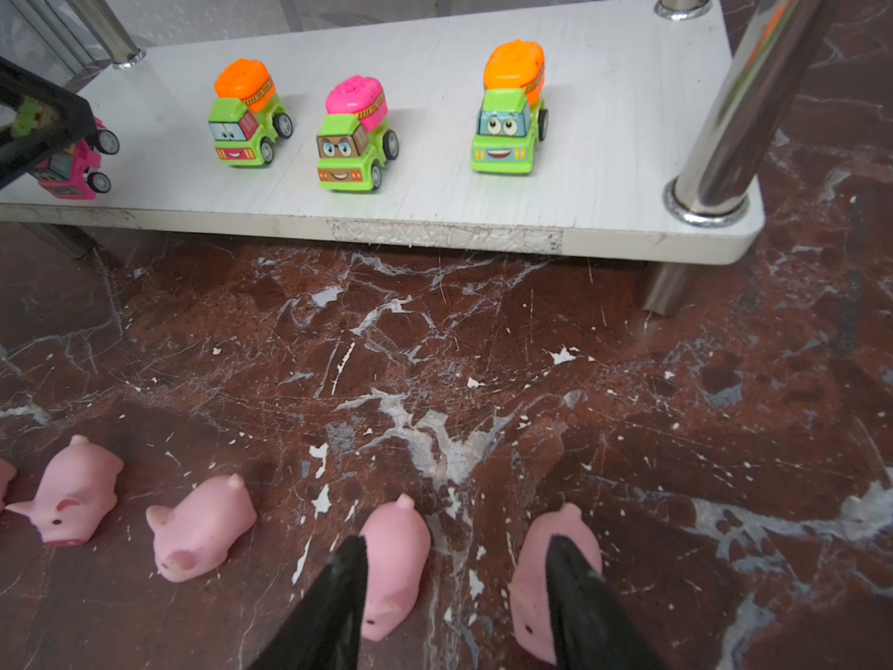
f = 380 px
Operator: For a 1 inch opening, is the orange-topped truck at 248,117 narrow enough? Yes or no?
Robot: no
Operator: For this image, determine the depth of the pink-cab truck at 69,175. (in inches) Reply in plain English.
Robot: That's 8.3 inches.
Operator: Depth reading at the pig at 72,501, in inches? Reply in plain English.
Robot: 7.3 inches.
